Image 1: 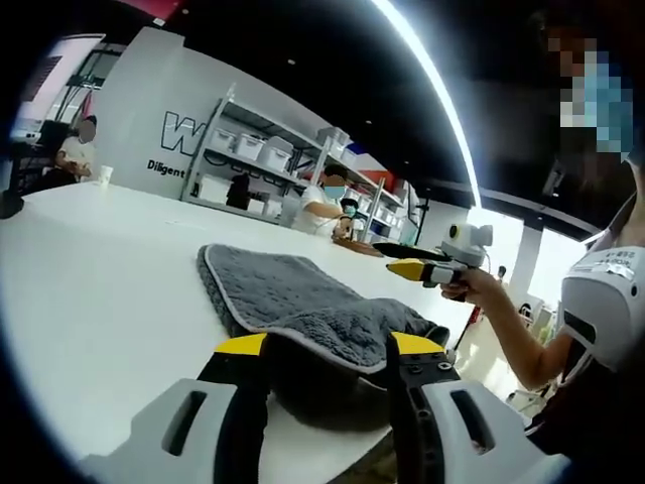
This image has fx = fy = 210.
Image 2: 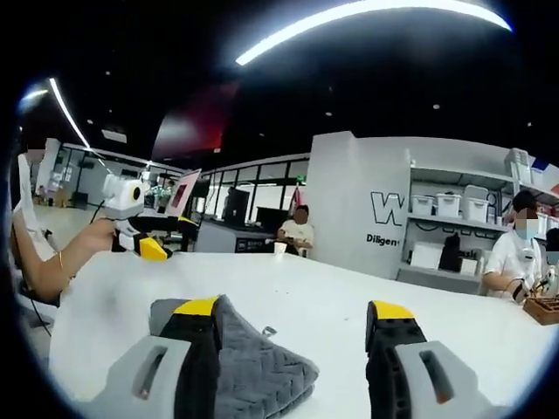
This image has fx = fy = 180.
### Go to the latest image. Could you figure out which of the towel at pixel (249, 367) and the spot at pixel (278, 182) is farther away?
The spot at pixel (278, 182)

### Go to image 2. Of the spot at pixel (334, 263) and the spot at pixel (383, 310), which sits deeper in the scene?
The spot at pixel (334, 263)

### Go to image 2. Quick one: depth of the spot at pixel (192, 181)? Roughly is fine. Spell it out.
Seventy-one centimetres

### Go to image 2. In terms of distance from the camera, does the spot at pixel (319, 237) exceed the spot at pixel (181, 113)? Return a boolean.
True

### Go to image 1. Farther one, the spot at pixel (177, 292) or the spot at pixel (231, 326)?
The spot at pixel (177, 292)

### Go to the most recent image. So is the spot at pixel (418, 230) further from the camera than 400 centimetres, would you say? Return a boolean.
False

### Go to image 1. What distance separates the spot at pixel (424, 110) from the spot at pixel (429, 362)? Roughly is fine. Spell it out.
Three hundred forty-six centimetres

